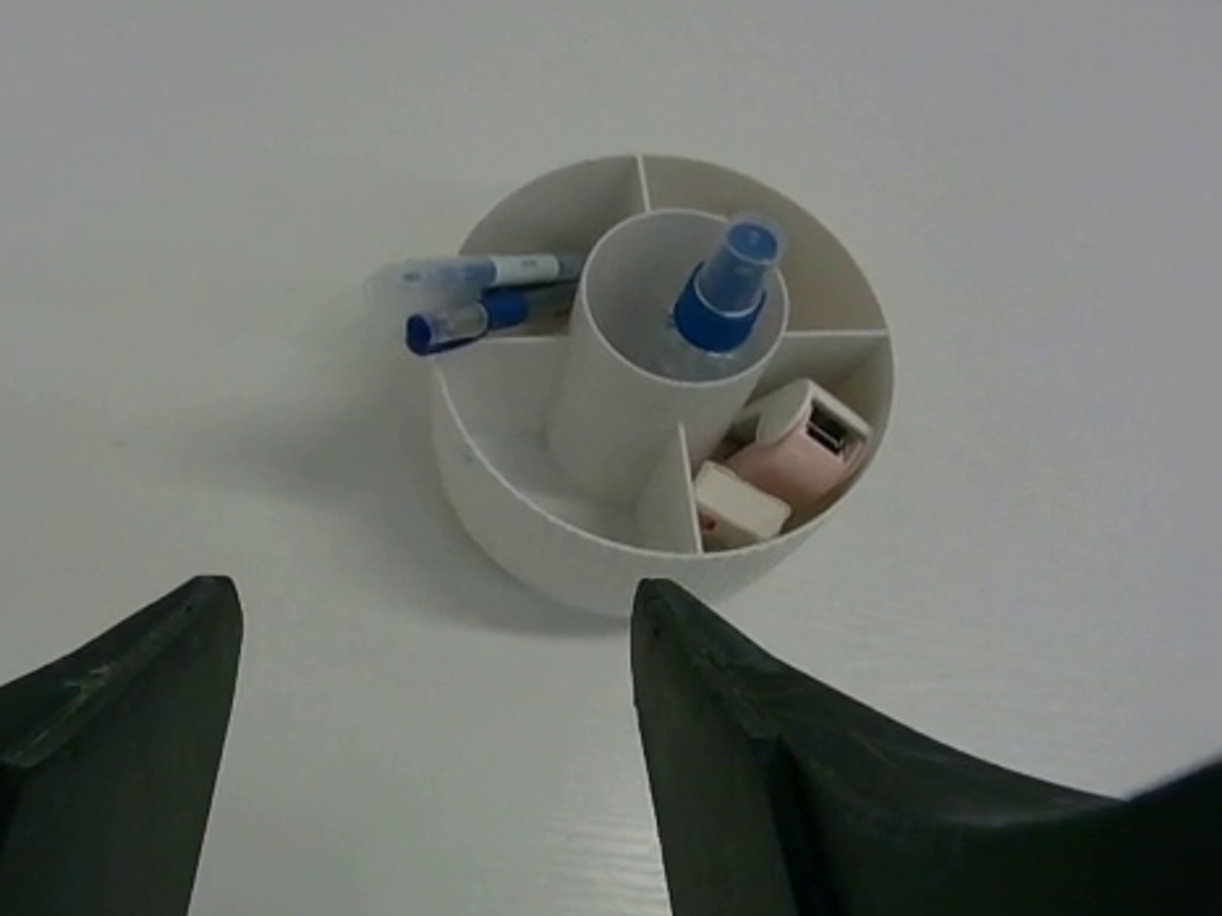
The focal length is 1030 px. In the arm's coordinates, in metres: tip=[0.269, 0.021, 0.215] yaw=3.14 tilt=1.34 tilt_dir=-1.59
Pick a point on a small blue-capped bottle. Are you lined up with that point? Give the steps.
Small blue-capped bottle: pixel (715, 312)
Where the gripper would land if lowered straight down: (420, 815)
Error right in the picture ≈ 0.078 m
Error up in the picture ≈ 0.113 m
Picture right, in the arm's axes = (cos(yaw), sin(yaw)) = (cos(3.14), sin(3.14)) = (-1.000, 0.002)
Picture up, in the arm's axes = (-sin(yaw), cos(yaw)) = (-0.002, -1.000)
Move = error right * picture right + error up * picture up = 0.078 * (-1.000, 0.002) + 0.113 * (-0.002, -1.000) = (-0.078, -0.113) m
New position = tip + move = (0.269, 0.021) + (-0.078, -0.113) = (0.191, -0.092) m
Distance to move = sqrt((-0.078)^2 + (-0.113)^2) = 0.137 m
Lined up (within 0.02 m)? 0.137 >= 0.02, so no
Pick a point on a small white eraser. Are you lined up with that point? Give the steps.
Small white eraser: pixel (739, 516)
Where the gripper would land if lowered straight down: (420, 815)
Error right in the picture ≈ 0.095 m
Error up in the picture ≈ 0.075 m
Picture right, in the arm's axes = (cos(yaw), sin(yaw)) = (cos(3.14), sin(3.14)) = (-1.000, 0.002)
Picture up, in the arm's axes = (-sin(yaw), cos(yaw)) = (-0.002, -1.000)
Move = error right * picture right + error up * picture up = 0.095 * (-1.000, 0.002) + 0.075 * (-0.002, -1.000) = (-0.095, -0.075) m
New position = tip + move = (0.269, 0.021) + (-0.095, -0.075) = (0.174, -0.054) m
Distance to move = sqrt((-0.095)^2 + (-0.075)^2) = 0.121 m
Lined up (within 0.02 m)? 0.121 >= 0.02, so no
